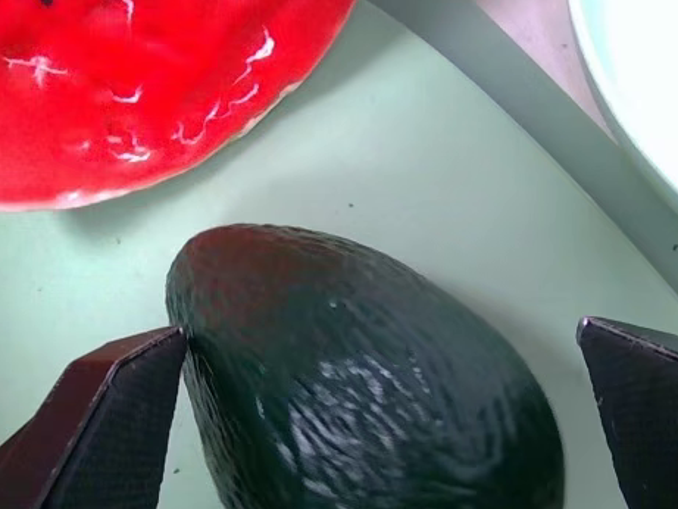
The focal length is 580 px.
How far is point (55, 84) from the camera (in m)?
0.118
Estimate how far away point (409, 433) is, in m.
0.074
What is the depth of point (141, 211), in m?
0.144
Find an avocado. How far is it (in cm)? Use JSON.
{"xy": [380, 431], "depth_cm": 7.4}
